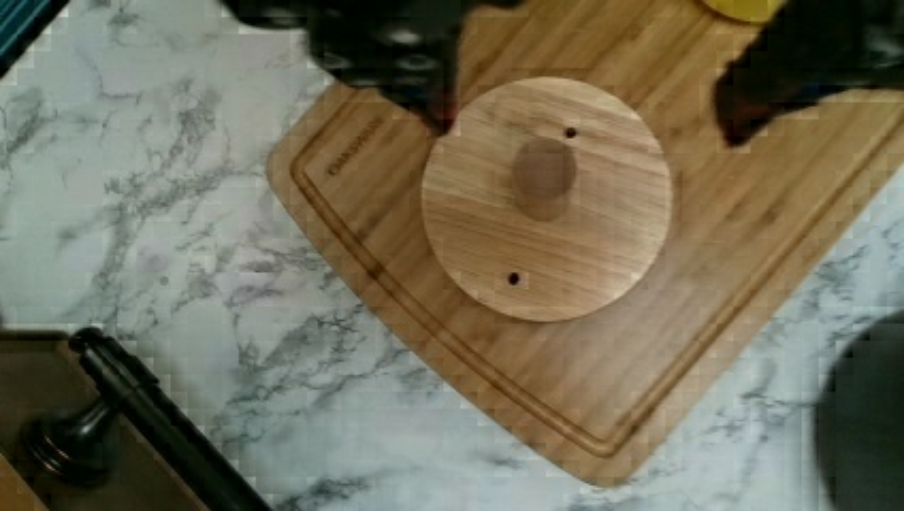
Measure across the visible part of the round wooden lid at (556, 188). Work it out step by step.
Real size ≈ 14.0 cm
Edge pixels: (460, 285), (633, 112)
Size in pixels = √((633 − 460)² + (285 − 112)²) = 245 px
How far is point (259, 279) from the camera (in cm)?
43.7
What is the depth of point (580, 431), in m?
0.38
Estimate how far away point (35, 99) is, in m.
0.48
